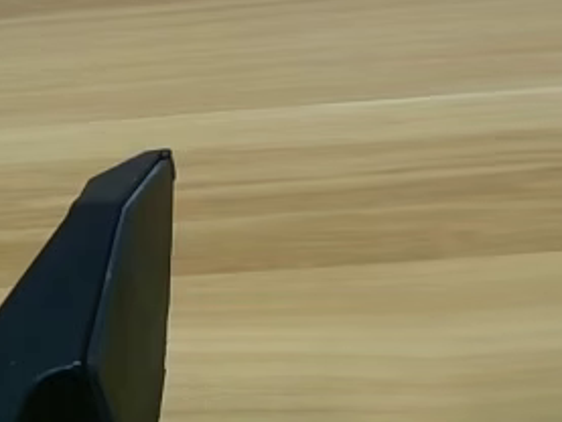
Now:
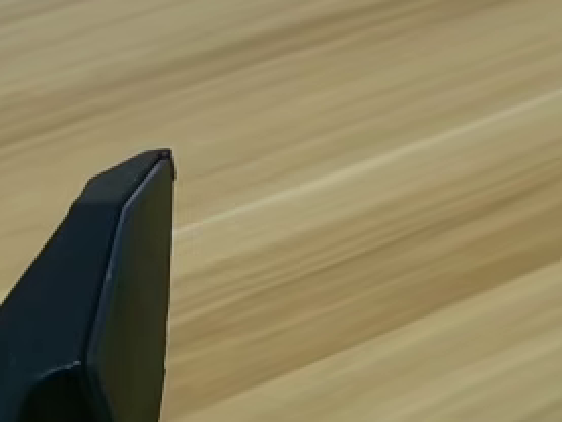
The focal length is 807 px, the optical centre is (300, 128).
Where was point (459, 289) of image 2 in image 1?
out of view
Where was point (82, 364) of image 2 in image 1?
on the gripper
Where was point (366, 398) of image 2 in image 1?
out of view
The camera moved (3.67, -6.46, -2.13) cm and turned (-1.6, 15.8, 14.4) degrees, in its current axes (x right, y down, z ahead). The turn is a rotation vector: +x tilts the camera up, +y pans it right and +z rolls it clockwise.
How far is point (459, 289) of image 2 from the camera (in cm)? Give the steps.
Match in image 1: out of view, so can't triangulate
Depth by eye: about 25.4 cm
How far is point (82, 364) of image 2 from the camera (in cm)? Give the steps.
Match in image 1: it moves with the camera, so can't triangulate
Depth by eye: about 7.7 cm
